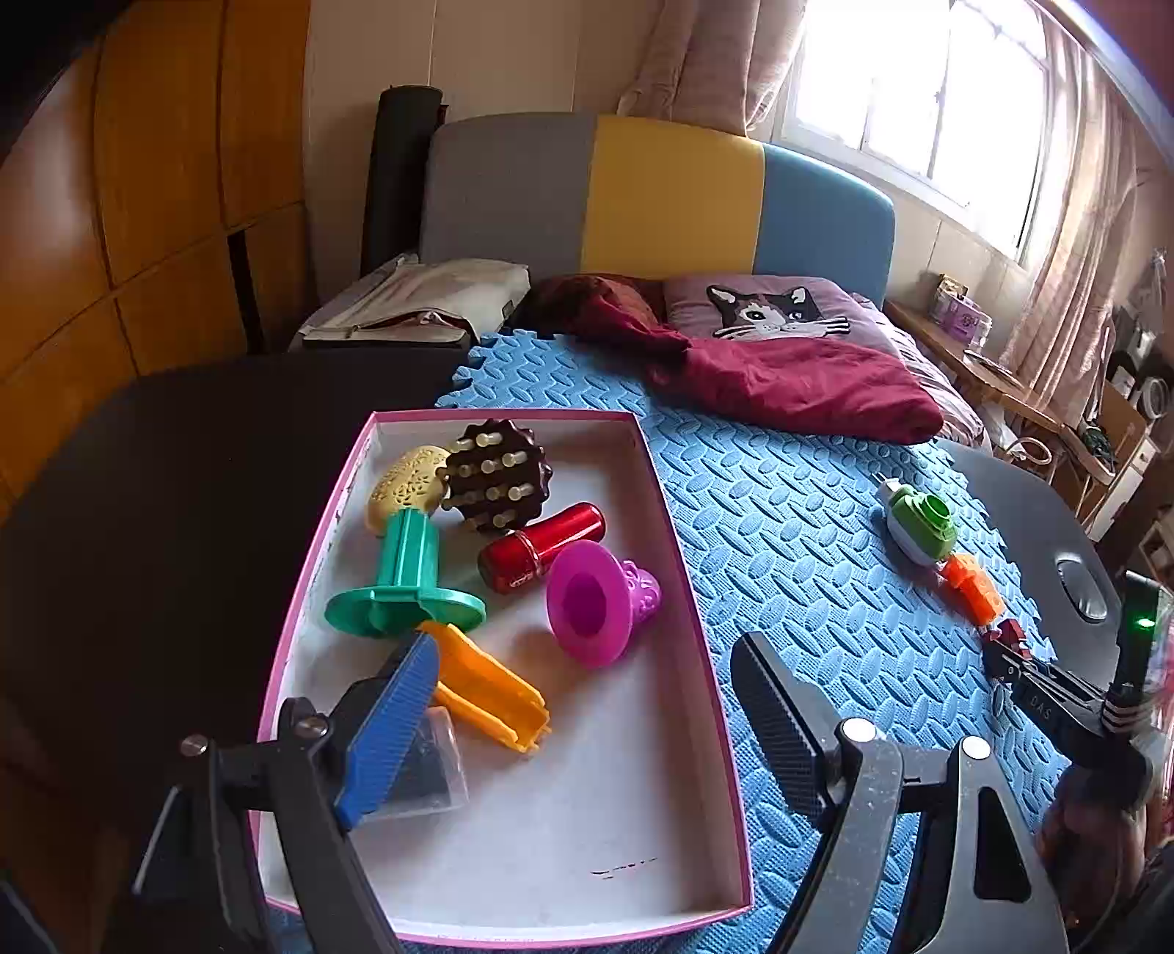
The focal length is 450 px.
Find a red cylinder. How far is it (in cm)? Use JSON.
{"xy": [543, 547], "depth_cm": 22.5}
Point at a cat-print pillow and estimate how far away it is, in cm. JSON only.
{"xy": [771, 312], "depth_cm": 70.8}
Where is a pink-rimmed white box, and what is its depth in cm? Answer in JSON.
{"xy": [690, 624], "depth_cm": 20.3}
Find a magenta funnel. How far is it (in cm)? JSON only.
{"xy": [594, 601], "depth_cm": 20.9}
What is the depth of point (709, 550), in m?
0.270
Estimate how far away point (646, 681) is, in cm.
20.3
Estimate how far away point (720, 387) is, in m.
0.359
